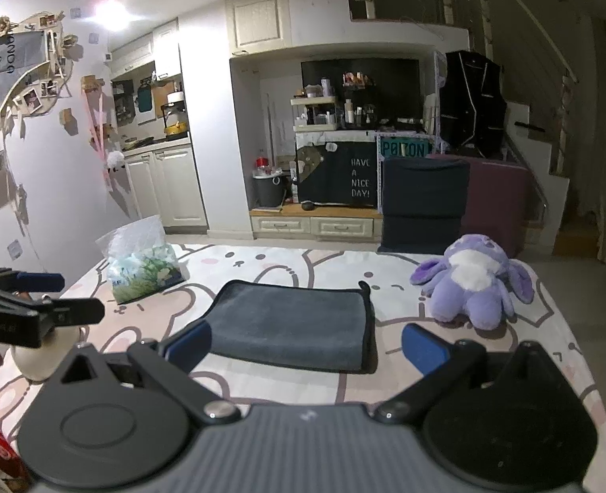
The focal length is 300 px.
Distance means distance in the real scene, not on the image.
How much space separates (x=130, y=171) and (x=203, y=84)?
1.212 m

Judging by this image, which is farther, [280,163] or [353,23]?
[280,163]

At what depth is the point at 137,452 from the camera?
0.038 m

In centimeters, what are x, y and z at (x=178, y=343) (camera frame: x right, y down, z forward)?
(-4.8, 3.7, 10.2)

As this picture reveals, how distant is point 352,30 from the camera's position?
154.0cm

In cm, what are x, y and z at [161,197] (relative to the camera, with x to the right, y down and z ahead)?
(-136.5, -48.1, 260.7)

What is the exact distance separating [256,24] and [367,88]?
936 mm

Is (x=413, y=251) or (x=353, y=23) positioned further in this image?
(x=353, y=23)

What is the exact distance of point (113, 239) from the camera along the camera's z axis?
56.6 centimetres

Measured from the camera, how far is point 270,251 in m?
0.741

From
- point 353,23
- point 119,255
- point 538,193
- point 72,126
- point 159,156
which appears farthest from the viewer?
point 159,156

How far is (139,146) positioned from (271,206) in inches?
61.30

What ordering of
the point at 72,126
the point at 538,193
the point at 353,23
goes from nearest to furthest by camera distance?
the point at 72,126, the point at 353,23, the point at 538,193

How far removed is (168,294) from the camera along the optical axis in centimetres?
60.8

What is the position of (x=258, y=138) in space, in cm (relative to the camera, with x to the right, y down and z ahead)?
(-38.6, -94.2, 243.7)

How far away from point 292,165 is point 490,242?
2106mm

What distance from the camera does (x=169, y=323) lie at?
0.525m

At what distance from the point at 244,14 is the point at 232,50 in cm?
30.3

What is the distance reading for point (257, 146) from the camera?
95.74 inches

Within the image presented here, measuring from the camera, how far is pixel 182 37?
1.781 metres

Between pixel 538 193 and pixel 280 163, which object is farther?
pixel 280 163

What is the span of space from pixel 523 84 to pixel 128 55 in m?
3.320

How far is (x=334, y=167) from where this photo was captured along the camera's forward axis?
2.175 m
